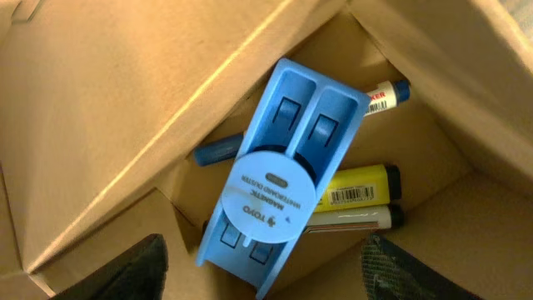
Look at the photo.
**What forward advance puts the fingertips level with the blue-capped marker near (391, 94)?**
0.083 meters or so.

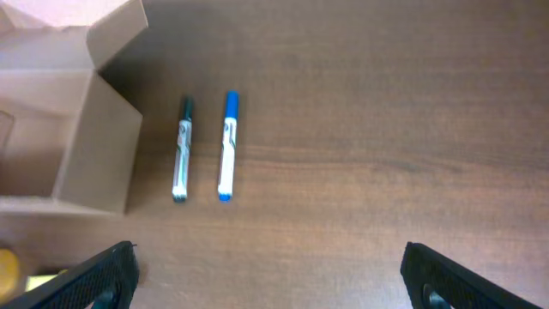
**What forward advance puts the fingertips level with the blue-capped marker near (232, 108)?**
0.270 meters or so.

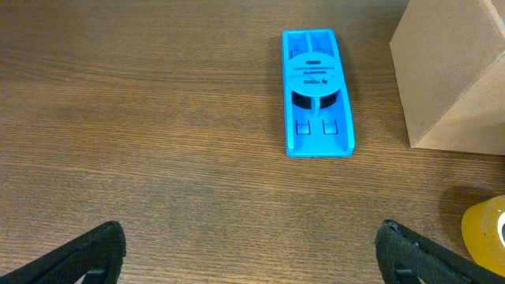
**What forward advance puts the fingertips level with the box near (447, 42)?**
0.114 meters or so.

